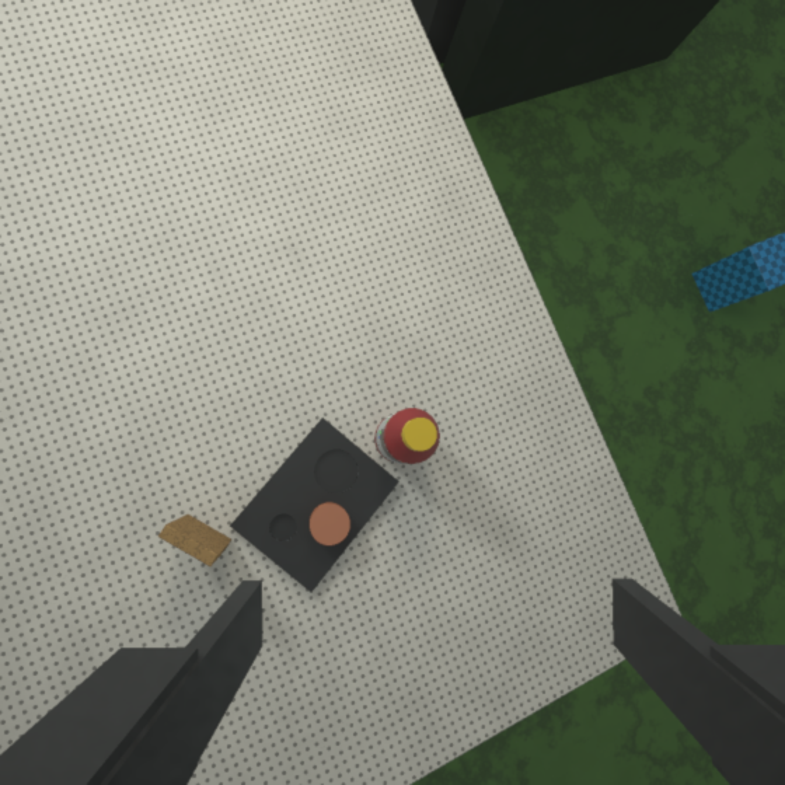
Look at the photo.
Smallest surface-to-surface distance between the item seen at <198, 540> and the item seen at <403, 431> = 7.0 inches
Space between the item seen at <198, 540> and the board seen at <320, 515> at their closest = 0.4 inches
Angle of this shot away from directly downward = 12 degrees
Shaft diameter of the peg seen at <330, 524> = 1.6 inches
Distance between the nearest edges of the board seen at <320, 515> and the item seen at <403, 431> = 0.4 inches
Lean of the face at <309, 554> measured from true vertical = 90 degrees
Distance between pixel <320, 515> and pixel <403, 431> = 5.1 inches
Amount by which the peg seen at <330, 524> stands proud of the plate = 0.9 inches
